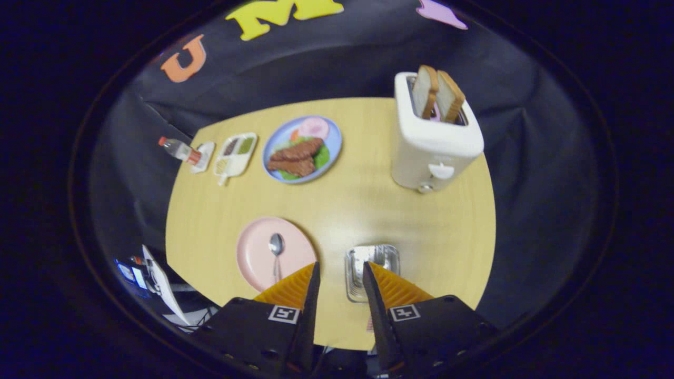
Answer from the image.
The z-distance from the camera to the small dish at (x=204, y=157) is 448 millimetres.
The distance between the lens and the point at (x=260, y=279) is 297 millimetres.
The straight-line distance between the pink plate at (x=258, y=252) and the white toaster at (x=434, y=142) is 397 millimetres.
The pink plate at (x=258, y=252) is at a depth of 320 millimetres.
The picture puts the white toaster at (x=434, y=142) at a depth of 167 millimetres.
